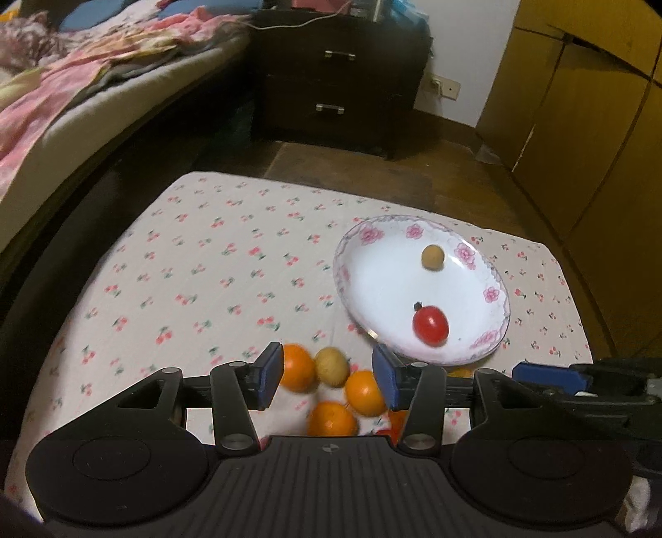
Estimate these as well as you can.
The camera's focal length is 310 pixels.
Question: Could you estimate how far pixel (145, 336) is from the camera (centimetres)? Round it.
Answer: Around 23 cm.

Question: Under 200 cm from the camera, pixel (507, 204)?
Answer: Yep.

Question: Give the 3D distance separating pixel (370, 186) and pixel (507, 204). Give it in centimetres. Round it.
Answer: Around 88 cm.

